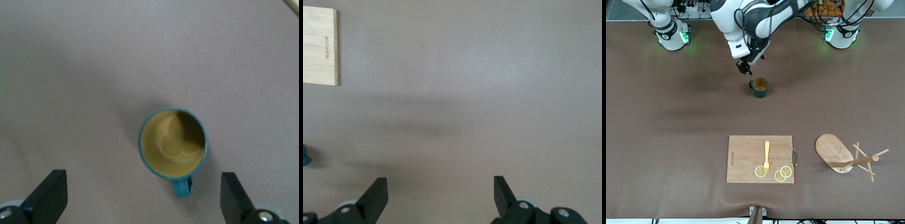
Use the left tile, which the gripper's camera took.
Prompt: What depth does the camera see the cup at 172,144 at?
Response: approx. 39.5 centimetres

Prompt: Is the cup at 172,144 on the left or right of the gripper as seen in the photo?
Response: right

